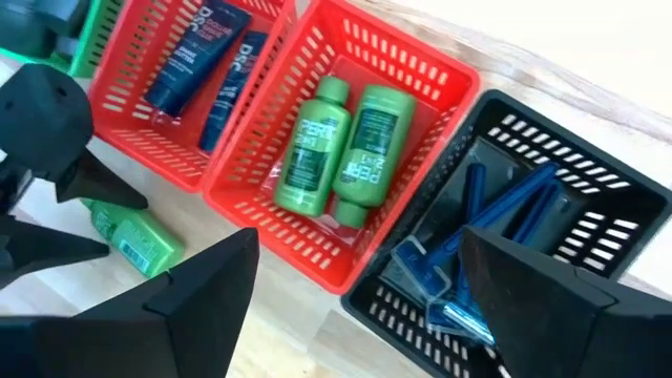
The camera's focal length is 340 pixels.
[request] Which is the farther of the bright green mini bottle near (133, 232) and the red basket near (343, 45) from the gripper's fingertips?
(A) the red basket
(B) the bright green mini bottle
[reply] B
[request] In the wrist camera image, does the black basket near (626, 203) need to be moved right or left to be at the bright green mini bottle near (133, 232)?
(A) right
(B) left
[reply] B
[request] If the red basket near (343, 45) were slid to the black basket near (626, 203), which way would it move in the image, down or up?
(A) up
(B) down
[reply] B
